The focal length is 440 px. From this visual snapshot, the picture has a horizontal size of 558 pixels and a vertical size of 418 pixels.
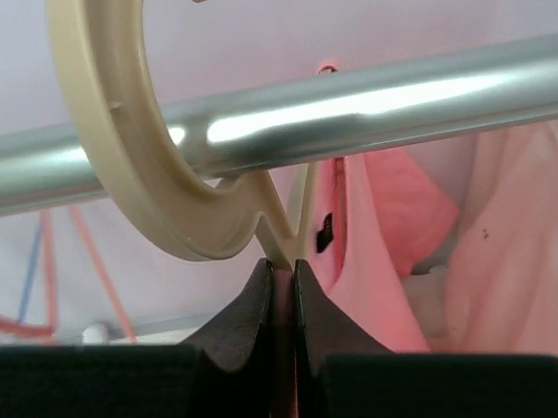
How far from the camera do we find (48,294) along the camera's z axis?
1.742ft

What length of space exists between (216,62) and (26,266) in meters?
0.34

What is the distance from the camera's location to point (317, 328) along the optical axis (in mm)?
86

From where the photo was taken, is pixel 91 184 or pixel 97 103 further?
pixel 91 184

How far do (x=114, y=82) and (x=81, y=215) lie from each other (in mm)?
406

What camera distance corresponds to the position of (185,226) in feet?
0.27

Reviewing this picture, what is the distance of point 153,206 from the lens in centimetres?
7.4

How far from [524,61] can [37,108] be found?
34.2cm

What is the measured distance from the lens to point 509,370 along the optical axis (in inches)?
1.28

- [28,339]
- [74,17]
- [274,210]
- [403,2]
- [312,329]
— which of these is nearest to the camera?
[74,17]

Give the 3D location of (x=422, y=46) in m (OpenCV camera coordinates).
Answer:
(0.111, -0.126, 0.333)

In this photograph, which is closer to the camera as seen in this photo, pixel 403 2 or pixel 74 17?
pixel 74 17

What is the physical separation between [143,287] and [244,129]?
510 millimetres

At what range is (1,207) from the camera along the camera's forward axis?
10.4 cm

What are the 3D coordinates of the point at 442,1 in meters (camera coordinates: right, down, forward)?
(0.117, -0.148, 0.306)

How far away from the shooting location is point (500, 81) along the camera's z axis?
9.2 centimetres

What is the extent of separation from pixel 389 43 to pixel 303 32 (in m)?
0.07

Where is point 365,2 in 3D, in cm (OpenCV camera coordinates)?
(6.0, -14.4, 30.1)

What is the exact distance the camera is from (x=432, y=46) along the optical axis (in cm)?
33.3

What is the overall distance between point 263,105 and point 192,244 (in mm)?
37

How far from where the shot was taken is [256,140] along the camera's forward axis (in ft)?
0.33

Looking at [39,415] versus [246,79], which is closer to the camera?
[39,415]

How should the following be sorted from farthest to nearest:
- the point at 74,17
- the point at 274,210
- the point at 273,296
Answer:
1. the point at 274,210
2. the point at 273,296
3. the point at 74,17
